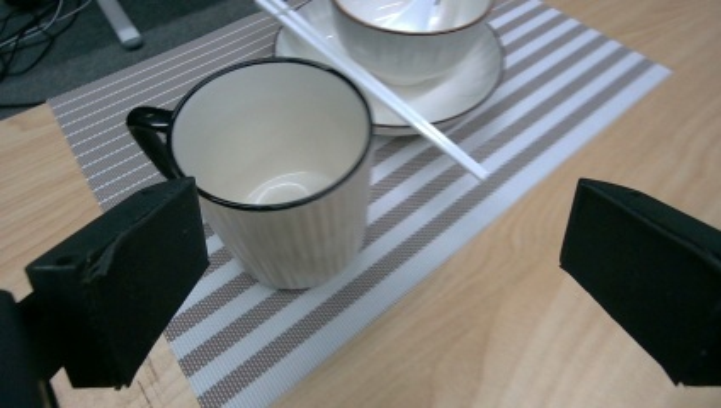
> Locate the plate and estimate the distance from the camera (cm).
x=459, y=84, 30.0 cm
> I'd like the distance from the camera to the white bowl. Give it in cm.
22.9
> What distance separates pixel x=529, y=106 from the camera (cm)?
30.3
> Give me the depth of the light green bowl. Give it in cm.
not in view
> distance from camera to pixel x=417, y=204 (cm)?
25.1
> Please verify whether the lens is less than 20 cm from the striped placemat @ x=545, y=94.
no
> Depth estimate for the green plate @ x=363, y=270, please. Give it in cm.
green plate not found
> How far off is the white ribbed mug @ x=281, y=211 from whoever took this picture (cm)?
13.7
